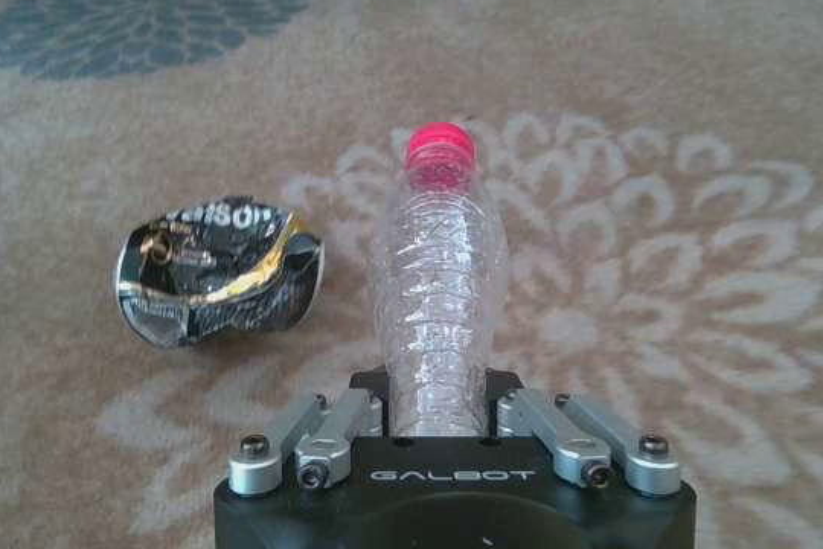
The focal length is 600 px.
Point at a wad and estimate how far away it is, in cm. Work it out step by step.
Location: (215, 272)
Endpoints: (115, 285), (324, 252)
Size in pixels = √((324 - 115)² + (285 - 252)²) = 212 px
Physical size ≈ 9.9 cm
Distance from the camera = focal length · physical size / size in pixels = 600 · 9.9 / 212 = 28.0 cm
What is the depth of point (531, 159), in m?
0.422
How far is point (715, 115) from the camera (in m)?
0.456
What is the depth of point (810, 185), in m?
0.385
